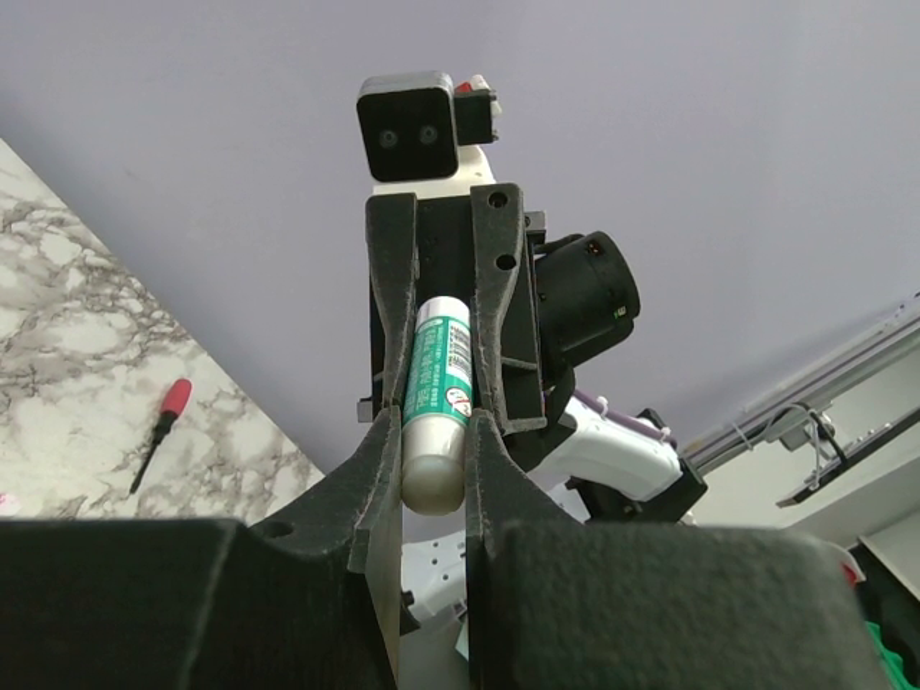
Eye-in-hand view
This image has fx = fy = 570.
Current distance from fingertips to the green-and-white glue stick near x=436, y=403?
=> 0.6 centimeters
